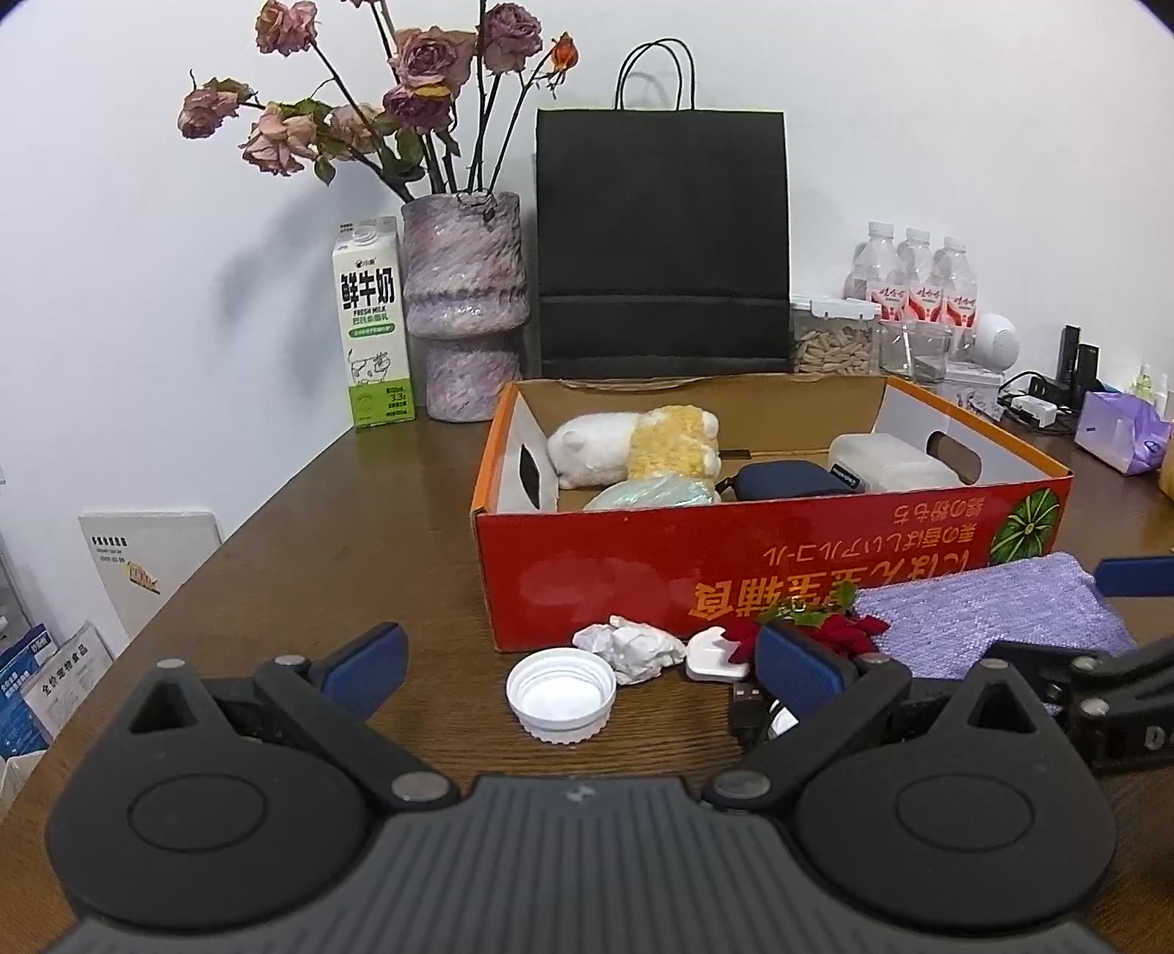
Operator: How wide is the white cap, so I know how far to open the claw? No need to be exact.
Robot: About 42 millimetres.
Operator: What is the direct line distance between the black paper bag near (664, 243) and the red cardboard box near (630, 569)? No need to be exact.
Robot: About 399 millimetres.
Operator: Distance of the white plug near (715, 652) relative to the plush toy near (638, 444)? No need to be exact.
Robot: About 160 millimetres.
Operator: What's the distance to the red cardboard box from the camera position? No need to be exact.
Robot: About 220 millimetres.
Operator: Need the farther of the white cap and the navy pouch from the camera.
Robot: The navy pouch.
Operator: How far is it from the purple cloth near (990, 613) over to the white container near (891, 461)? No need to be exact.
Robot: About 161 millimetres.
